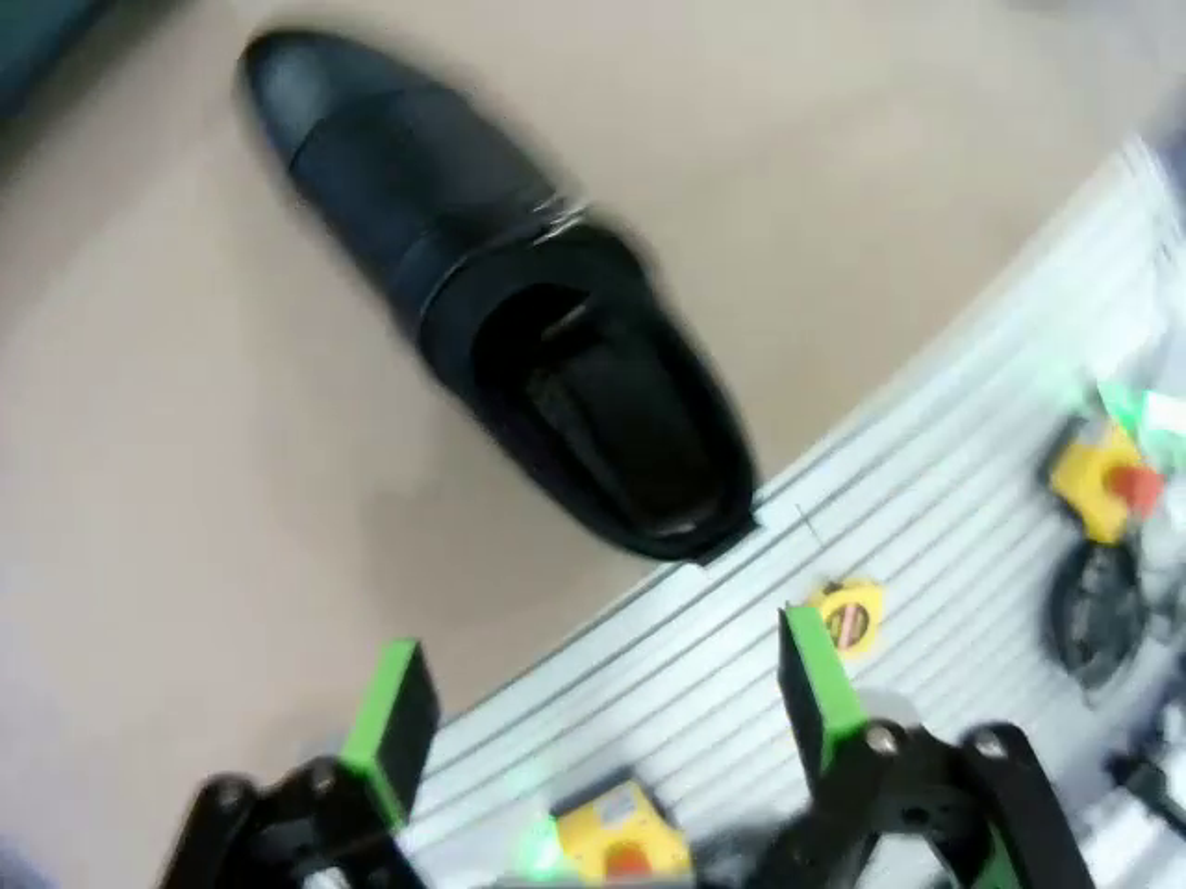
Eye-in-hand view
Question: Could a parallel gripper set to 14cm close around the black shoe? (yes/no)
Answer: yes

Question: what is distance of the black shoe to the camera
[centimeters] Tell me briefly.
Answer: Depth: 19.2cm.

